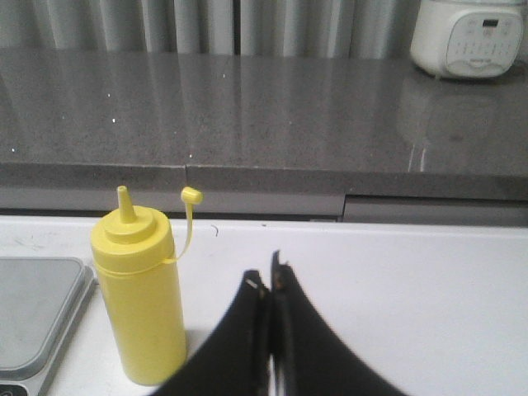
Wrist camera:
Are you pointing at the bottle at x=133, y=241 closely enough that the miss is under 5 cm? no
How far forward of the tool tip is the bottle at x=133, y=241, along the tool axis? roughly 17 cm
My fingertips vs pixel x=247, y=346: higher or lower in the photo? higher
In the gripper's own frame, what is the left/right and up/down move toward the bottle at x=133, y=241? left: 10 cm / down: 7 cm
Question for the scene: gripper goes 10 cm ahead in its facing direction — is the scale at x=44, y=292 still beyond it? yes
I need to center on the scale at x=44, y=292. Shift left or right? left
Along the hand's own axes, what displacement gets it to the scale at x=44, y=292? left: 23 cm / down: 18 cm / forward: 26 cm
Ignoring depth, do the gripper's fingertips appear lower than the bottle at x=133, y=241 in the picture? yes
